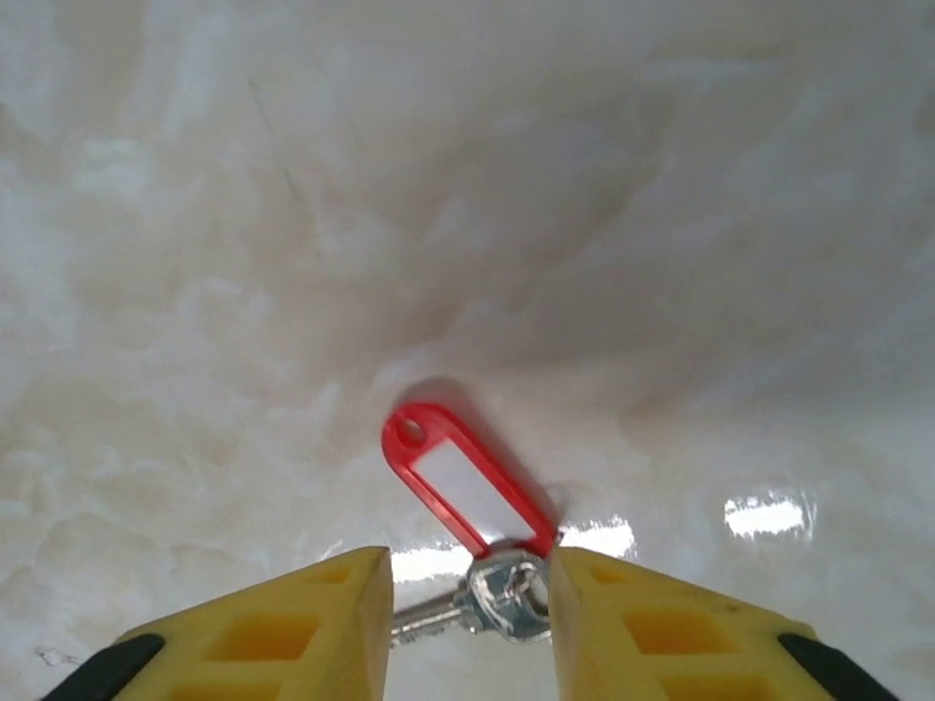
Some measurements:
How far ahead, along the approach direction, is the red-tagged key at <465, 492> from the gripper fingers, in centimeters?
3.5

